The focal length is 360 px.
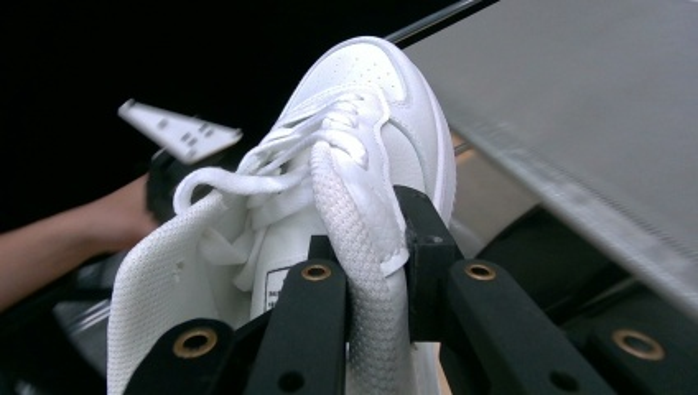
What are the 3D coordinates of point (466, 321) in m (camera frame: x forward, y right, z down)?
(0.063, 0.021, 0.022)

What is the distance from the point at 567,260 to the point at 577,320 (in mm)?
54

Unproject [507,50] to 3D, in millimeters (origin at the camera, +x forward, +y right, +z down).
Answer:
(317, 142, -131)

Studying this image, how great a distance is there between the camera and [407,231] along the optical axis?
86 mm

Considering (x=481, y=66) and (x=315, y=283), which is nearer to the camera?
(x=315, y=283)

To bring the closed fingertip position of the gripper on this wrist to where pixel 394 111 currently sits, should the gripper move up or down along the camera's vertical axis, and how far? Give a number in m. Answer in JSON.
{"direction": "up", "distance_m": 0.042}

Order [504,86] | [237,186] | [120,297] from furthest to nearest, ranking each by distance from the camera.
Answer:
[504,86]
[237,186]
[120,297]

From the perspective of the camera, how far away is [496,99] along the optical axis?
27.6 cm

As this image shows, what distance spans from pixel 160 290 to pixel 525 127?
0.797 feet

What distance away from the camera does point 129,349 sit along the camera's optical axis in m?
0.089

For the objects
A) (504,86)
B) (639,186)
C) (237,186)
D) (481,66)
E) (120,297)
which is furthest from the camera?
(481,66)

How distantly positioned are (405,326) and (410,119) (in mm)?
97

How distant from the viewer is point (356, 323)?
7.6 cm

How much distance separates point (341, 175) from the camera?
0.288 feet

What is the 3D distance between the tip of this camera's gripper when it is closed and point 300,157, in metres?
0.039

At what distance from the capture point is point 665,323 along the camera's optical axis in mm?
278

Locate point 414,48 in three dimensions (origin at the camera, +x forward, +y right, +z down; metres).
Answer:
(0.357, 0.066, -0.149)

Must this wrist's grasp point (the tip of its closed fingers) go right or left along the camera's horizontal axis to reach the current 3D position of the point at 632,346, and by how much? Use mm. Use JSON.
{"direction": "right", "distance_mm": 36}

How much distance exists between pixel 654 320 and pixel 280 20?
837mm

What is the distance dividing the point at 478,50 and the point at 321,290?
32.5 cm

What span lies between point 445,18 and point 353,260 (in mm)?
369

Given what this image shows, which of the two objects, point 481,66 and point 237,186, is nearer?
point 237,186

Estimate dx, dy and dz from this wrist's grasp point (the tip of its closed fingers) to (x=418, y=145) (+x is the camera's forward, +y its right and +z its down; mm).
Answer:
(38, 21, -28)

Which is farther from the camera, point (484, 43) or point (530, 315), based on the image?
point (484, 43)

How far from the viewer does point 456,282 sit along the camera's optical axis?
7.0cm

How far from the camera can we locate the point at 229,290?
5.55 inches

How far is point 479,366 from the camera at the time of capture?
61mm
